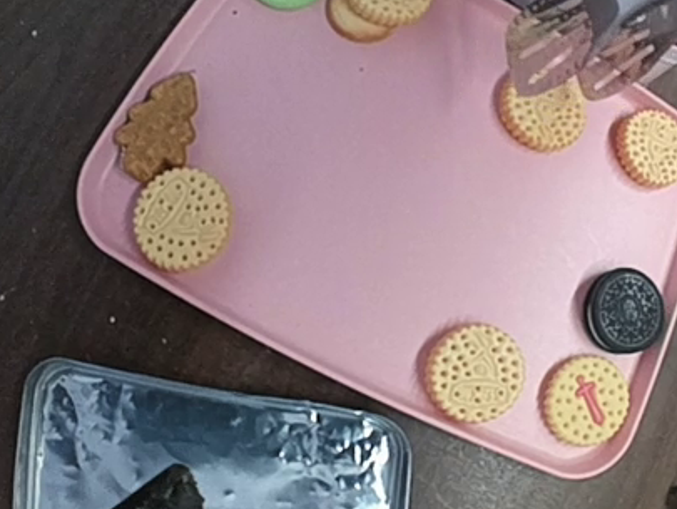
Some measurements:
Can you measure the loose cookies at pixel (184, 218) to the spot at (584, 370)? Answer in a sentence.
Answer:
A straight line from the loose cookies at pixel (184, 218) to the spot at (584, 370) would be 207 mm long.
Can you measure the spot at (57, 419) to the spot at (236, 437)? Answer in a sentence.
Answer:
A straight line from the spot at (57, 419) to the spot at (236, 437) would be 89 mm long.
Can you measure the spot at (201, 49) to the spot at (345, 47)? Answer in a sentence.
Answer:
A straight line from the spot at (201, 49) to the spot at (345, 47) would be 76 mm long.
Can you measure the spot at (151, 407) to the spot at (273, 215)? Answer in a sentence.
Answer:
A straight line from the spot at (151, 407) to the spot at (273, 215) would be 108 mm long.
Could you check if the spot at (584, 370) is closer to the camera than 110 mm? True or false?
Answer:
False
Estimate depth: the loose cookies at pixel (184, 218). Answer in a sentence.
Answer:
Seen from the camera, the loose cookies at pixel (184, 218) lies at a depth of 253 mm.
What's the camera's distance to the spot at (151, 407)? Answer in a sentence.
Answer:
Measured from the camera, the spot at (151, 407) is 251 mm away.
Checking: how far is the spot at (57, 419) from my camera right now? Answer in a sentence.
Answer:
From the viewpoint of this photo, the spot at (57, 419) is 245 mm away.
